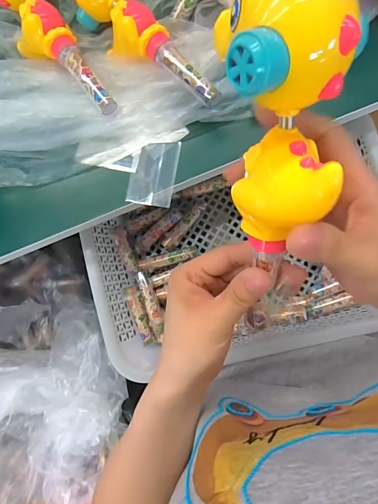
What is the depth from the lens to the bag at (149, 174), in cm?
34.0
